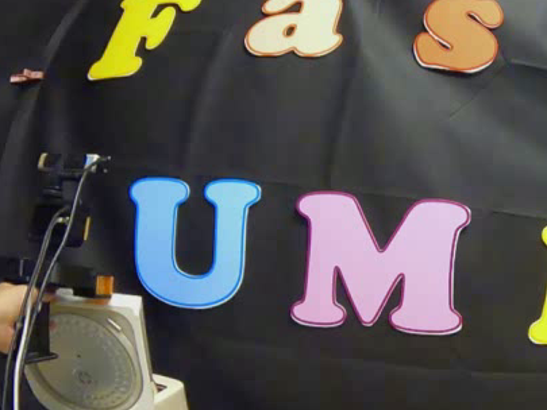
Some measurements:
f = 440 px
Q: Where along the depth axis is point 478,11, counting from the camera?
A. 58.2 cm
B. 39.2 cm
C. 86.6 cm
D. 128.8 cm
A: C. 86.6 cm
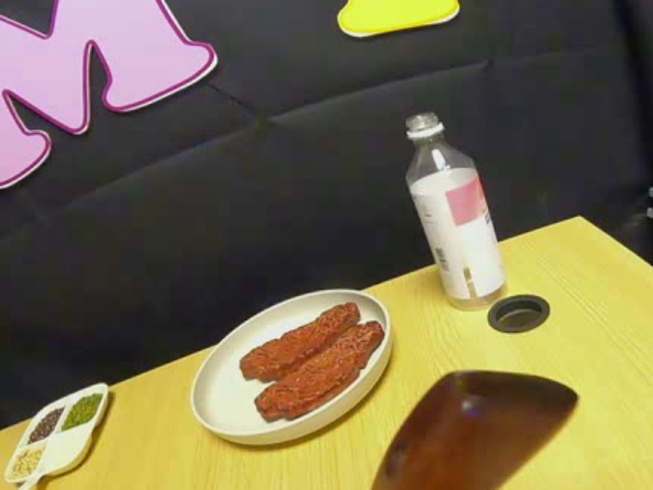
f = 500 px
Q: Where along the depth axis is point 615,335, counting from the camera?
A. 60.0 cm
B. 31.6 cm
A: B. 31.6 cm
